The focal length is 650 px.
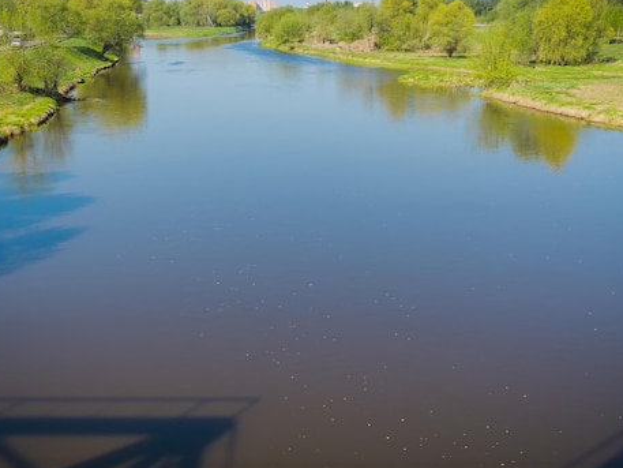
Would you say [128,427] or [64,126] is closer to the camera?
[128,427]

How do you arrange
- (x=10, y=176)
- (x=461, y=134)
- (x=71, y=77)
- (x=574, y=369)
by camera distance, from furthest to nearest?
(x=71, y=77)
(x=461, y=134)
(x=10, y=176)
(x=574, y=369)

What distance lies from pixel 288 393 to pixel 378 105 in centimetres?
3250

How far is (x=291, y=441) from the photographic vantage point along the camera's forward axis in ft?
31.3

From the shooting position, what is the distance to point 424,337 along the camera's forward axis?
12.5 m

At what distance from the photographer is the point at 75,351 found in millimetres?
11994

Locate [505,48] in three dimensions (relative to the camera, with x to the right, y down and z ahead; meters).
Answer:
(15.20, -14.55, 50.47)

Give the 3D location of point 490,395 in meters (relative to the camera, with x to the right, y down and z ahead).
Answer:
(2.94, 2.65, 10.70)

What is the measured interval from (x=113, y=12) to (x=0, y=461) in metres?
69.1

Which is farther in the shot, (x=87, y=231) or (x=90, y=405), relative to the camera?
(x=87, y=231)

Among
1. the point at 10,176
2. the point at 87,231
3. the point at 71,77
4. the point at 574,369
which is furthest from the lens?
the point at 71,77

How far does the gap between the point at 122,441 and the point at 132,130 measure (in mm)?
24935

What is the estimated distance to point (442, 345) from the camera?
40.2ft

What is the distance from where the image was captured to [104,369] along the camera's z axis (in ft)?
37.3

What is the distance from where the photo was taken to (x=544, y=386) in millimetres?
10964

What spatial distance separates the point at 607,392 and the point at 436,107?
32224mm

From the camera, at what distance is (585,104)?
3905 cm

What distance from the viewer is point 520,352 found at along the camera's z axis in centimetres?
1200

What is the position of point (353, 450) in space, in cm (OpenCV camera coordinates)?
(61, 309, 933)

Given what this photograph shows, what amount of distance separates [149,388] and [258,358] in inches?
77.8

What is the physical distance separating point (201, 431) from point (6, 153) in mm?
22159

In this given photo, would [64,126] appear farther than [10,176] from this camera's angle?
Yes

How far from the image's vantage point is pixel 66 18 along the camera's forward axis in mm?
76893
